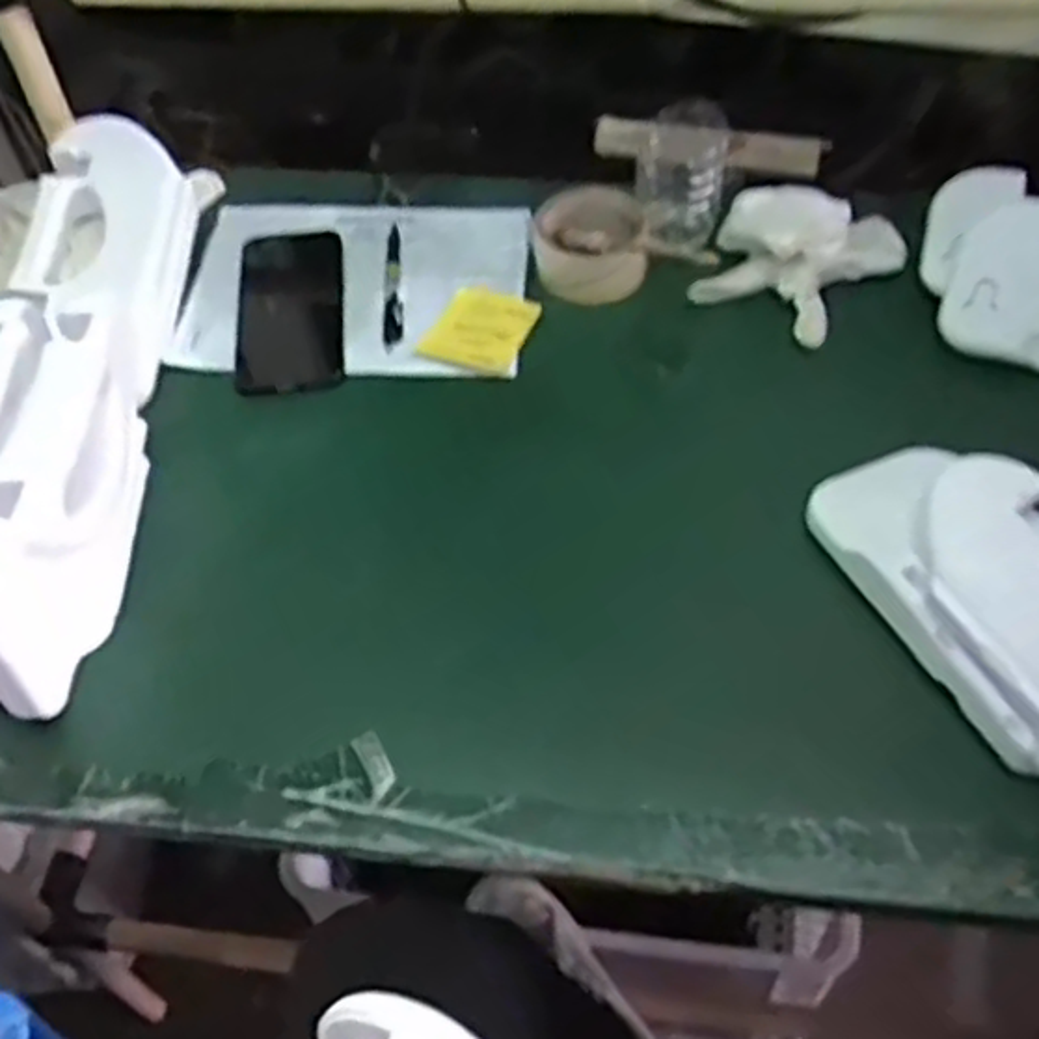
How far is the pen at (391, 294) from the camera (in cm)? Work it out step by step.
Edge pixels: (393, 224), (393, 347)
True size across the view ≈ 9.8 cm
Size in pixels = 347 - 224 = 123 px
Focal length ≈ 1080 px
Distance = focal length · true size / size in pixels = 1080 · 9.8 / 123 = 86.0 cm
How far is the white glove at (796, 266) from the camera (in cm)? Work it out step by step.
Edge pixels: (733, 203), (902, 270)
True size across the view ≈ 14.6 cm
Size in pixels = √((902 - 733)² + (270 - 203)²) = 182 px
Distance = focal length · true size / size in pixels = 1080 · 14.6 / 182 = 86.6 cm
